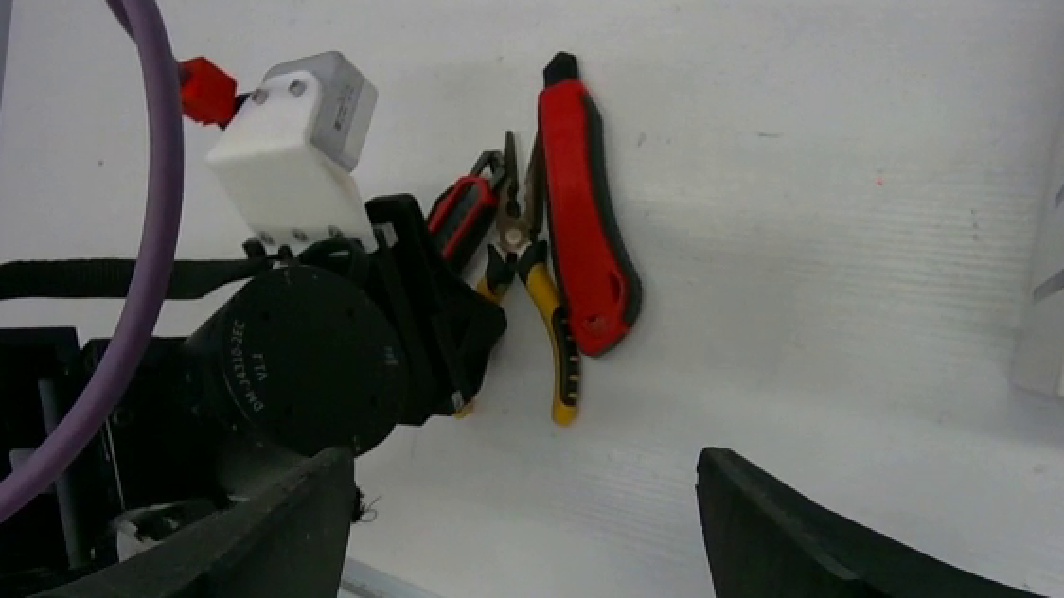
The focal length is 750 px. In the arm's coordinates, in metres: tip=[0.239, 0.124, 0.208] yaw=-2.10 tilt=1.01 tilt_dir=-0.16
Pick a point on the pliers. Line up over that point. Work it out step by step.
Pliers: at (519, 254)
Spot straight below the gripper: (765, 425)
Gap right in the picture ≈ -0.121 m
Gap up in the picture ≈ 0.090 m
Picture right, in the arm's axes = (cos(yaw), sin(yaw)) = (cos(-2.10), sin(-2.10)) = (-0.505, -0.863)
Picture up, in the arm's axes = (-sin(yaw), cos(yaw)) = (0.863, -0.505)
Move = gap right × picture right + gap up × picture up = -0.121 × (-0.505, -0.863) + 0.090 × (0.863, -0.505) = (0.139, 0.059) m
Goal = tip + move = (0.239, 0.124) + (0.139, 0.059) = (0.378, 0.183) m
Distance to move = √(0.139² + 0.059²) = 0.151 m
Lined up before moving (within 0.02 m)? 0.151 ≥ 0.02, so no
